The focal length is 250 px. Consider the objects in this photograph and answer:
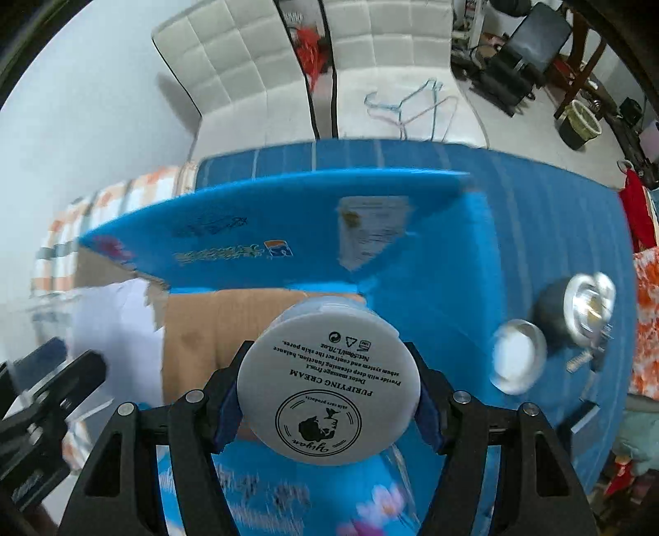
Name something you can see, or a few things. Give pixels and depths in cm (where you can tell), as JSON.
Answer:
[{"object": "blue striped tablecloth", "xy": [536, 214], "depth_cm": 20.0}, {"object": "round metal tin", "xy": [573, 309]}, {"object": "small silver lid", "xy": [519, 355], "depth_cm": 18.6}, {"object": "blue cardboard box", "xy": [288, 230], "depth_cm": 17.5}, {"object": "white cream jar", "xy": [329, 387], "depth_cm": 8.3}]

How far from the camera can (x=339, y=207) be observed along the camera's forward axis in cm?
15.0

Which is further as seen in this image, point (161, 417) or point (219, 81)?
point (219, 81)

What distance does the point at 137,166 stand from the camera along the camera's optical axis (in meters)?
0.624

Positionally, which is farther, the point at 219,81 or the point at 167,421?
the point at 219,81

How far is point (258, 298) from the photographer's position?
23.7 cm

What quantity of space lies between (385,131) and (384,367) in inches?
25.19

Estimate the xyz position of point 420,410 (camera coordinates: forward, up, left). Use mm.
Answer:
(83, -49, -36)

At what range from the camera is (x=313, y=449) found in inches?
3.31

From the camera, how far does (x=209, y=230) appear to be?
6.90 inches

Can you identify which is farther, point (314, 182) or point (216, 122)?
point (216, 122)

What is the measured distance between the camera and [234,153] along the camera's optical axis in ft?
0.900

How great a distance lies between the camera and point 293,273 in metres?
0.228

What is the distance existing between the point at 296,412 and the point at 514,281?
0.232m

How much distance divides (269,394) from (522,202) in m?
0.290

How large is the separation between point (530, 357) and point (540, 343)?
0.017 metres

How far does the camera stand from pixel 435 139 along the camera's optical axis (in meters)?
0.532

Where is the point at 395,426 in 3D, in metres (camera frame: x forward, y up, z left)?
(0.083, -0.056, -0.026)
